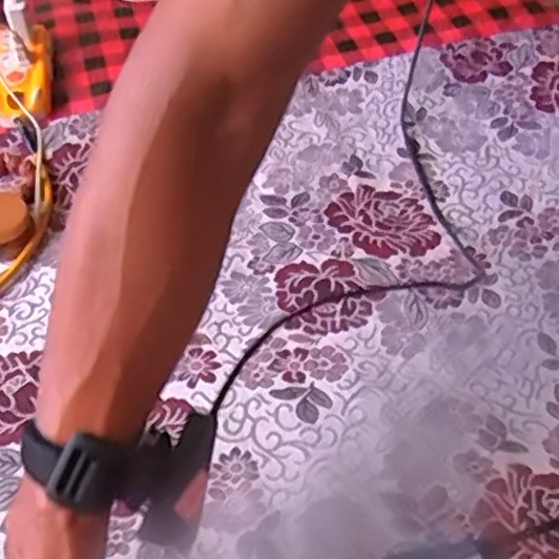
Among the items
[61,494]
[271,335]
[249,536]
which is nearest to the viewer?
[61,494]

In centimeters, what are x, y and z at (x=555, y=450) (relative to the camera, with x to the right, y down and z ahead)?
(22.0, 13.6, 58.0)

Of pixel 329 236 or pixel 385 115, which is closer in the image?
pixel 329 236

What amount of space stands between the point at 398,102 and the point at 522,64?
163mm

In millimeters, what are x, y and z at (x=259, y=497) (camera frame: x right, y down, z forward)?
(-16, 165, 546)

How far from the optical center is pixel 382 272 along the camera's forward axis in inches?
26.78

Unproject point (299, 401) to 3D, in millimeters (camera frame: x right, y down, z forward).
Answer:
(17, 101, 593)

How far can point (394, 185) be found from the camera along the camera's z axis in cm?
75.4

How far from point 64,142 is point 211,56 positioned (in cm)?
52.6

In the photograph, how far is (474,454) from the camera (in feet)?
1.88

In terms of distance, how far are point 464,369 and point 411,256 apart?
0.416 feet

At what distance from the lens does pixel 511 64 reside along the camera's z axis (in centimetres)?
85.2

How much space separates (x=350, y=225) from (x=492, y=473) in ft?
0.89

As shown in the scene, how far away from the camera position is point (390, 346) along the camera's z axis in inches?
24.79

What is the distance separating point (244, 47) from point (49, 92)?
1.940ft

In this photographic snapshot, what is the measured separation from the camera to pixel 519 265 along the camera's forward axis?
27.14 inches

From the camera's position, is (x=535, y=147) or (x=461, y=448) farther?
(x=535, y=147)

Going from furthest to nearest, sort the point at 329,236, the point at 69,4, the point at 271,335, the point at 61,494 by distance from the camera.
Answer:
1. the point at 69,4
2. the point at 329,236
3. the point at 271,335
4. the point at 61,494

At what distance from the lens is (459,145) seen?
78.8 centimetres

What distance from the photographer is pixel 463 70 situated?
2.773 ft

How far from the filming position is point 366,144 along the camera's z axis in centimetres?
78.6

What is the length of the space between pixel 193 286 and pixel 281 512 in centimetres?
26.2
